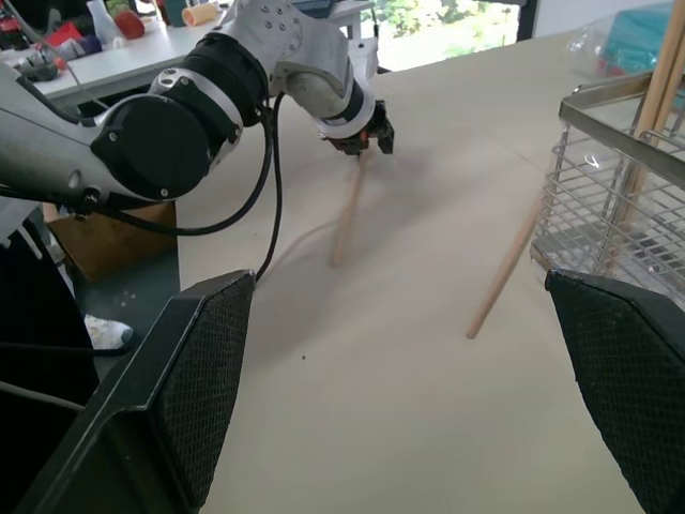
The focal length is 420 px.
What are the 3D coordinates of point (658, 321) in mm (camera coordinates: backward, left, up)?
(-68, -53, -11)

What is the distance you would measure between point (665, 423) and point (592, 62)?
0.705 m

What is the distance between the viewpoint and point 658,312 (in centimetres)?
7.1

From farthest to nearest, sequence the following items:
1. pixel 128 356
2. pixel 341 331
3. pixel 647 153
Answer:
pixel 341 331 → pixel 647 153 → pixel 128 356

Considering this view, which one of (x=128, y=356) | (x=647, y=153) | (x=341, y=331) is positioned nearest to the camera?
(x=128, y=356)

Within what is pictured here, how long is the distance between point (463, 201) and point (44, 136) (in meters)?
0.354

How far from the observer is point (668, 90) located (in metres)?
0.261

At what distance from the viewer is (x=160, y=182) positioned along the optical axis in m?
0.249

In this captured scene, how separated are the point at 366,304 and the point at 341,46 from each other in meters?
0.215

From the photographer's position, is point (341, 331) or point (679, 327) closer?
point (679, 327)

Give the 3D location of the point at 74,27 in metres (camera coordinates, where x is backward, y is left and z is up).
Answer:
(-1.203, 0.759, 0.662)

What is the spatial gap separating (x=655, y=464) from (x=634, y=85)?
0.281 metres

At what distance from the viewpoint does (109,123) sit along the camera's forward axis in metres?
0.238

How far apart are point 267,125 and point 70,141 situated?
137mm

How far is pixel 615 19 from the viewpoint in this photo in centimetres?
58.8

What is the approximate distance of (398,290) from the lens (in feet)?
1.138

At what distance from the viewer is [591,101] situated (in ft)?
0.869

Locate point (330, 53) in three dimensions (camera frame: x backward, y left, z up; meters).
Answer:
(-0.341, 0.006, 0.165)

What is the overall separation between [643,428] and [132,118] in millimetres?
259

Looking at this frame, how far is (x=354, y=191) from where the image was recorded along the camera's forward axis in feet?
1.519

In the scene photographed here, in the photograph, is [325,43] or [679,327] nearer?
[679,327]

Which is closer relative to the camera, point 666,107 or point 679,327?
point 679,327

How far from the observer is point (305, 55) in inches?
12.87
